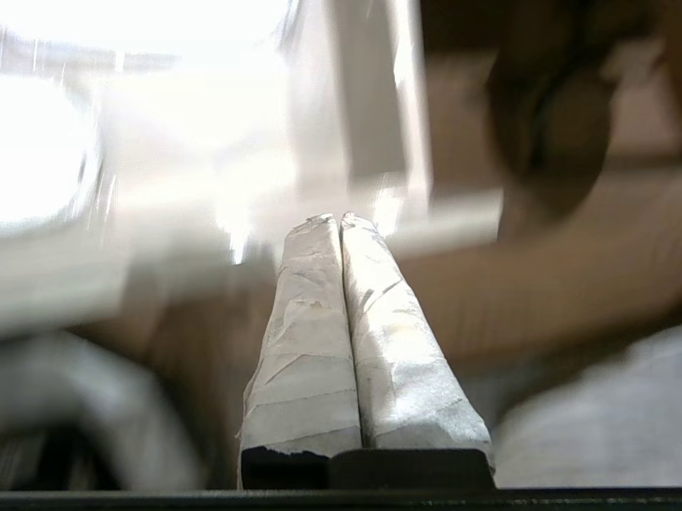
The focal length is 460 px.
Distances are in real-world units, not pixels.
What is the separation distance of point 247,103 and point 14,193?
0.754 ft

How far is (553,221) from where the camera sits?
41.70 inches

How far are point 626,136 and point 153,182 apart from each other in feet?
3.501

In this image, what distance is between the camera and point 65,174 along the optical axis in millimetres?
395

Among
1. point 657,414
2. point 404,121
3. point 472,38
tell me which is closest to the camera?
point 404,121

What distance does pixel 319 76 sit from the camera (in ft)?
1.464

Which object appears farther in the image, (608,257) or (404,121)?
(608,257)

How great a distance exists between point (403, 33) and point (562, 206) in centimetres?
87.5

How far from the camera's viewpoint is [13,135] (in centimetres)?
37.5

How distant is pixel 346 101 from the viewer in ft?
1.443

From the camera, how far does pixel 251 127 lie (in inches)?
17.32

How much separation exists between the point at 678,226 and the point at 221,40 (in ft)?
4.004

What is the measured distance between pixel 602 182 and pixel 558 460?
0.732 meters

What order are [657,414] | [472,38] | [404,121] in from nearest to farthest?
[404,121], [657,414], [472,38]

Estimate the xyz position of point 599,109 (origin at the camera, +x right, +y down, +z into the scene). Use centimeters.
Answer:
(55.7, -31.7, 103.7)

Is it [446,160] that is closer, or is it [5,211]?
[5,211]

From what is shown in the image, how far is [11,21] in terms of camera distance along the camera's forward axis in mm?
357

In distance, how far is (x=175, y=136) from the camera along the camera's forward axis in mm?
420

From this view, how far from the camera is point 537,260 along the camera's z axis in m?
1.066

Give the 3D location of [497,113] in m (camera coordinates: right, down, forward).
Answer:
(0.313, -0.287, 0.954)

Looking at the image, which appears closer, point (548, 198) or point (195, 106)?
point (195, 106)

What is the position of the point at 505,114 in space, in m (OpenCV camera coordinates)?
(0.331, -0.287, 0.960)

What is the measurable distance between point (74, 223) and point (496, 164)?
2.699 feet
